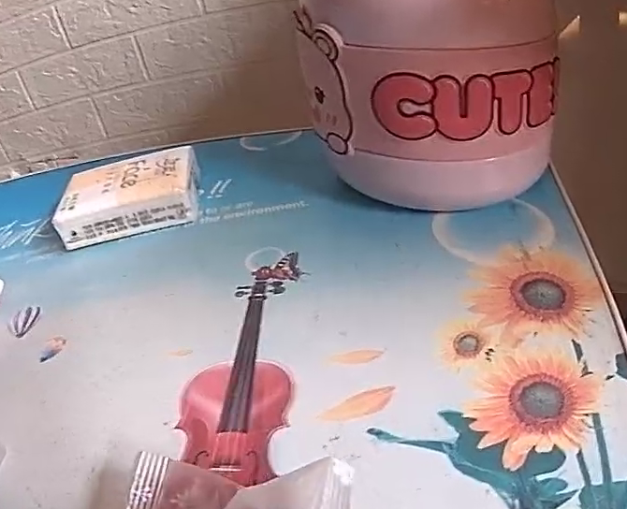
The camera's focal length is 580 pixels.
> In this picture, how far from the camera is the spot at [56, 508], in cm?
14.2 cm
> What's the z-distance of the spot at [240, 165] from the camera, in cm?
29.2 cm
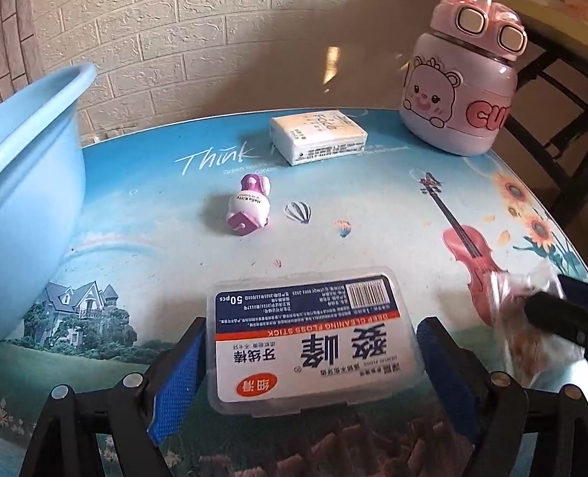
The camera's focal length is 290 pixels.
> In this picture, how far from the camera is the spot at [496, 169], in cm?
22.3 cm
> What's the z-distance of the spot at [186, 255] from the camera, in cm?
15.1 cm
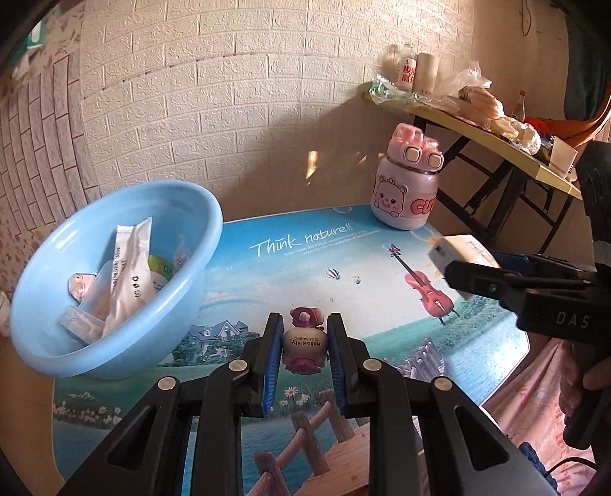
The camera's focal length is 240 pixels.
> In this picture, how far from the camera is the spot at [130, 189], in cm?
24.1 cm
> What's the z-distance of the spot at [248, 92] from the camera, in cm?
54.8 cm
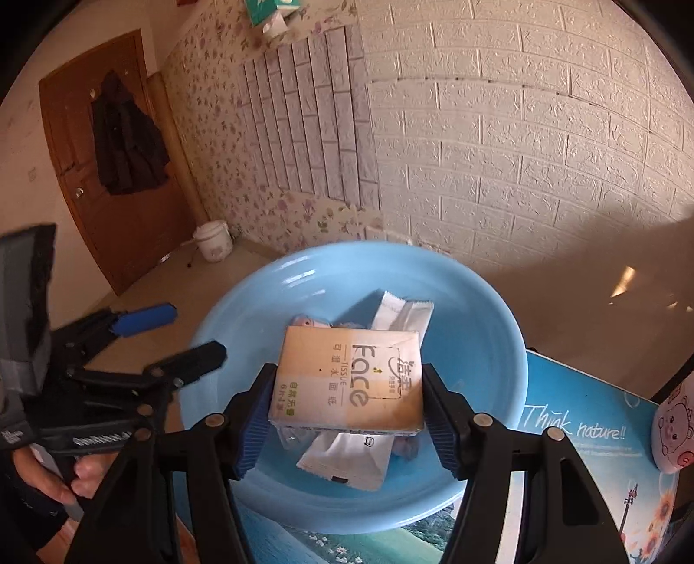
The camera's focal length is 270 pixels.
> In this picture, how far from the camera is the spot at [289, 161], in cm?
90.7 cm
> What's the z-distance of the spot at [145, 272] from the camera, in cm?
166.8 cm
